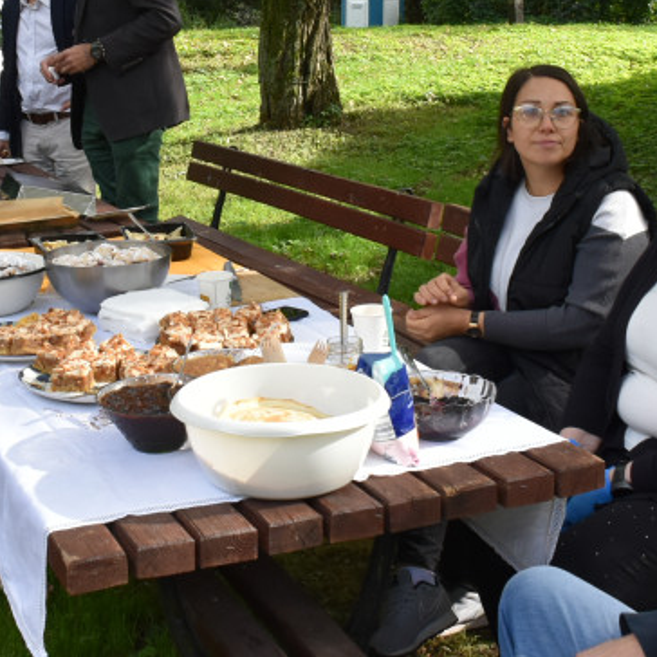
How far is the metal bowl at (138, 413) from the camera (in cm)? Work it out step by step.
Edge pixels: (100, 394), (185, 444)
Physical size: about 18.6 cm
Apparent size = sqrt((185 - 100)^2 + (444 - 394)^2) = 99 px
Focal length: about 1250 px
Depth = focal length * physical size / apparent size = 1250 * 18.6 / 99 = 234.8 cm
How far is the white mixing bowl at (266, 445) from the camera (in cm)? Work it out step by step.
Edge pixels: (171, 408), (388, 408)
Physical size: about 37.1 cm
Apparent size = 388 - 171 = 217 px
Depth = focal length * physical size / apparent size = 1250 * 37.1 / 217 = 213.7 cm
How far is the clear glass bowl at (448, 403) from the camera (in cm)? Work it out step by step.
Edge pixels: (412, 399), (495, 399)
Physical size: about 16.3 cm
Apparent size = 495 - 412 = 83 px
Depth = focal length * physical size / apparent size = 1250 * 16.3 / 83 = 245.5 cm
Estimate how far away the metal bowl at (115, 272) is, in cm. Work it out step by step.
Edge pixels: (48, 281), (170, 262)
Physical size: about 32.7 cm
Apparent size = sqrt((170 - 48)^2 + (281 - 262)^2) = 123 px
Depth = focal length * physical size / apparent size = 1250 * 32.7 / 123 = 332.3 cm
